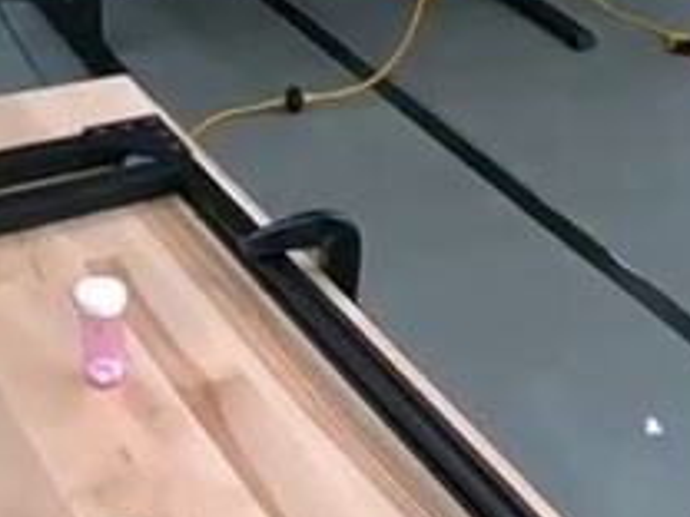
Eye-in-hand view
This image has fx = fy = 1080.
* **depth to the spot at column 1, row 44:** 115.3 inches
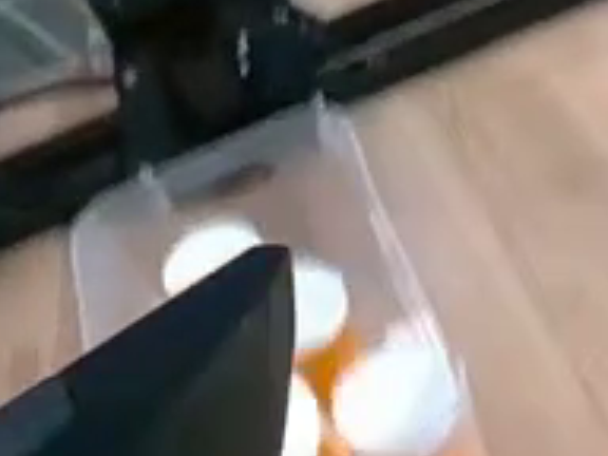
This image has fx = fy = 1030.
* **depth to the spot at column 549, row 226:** 19.9 inches
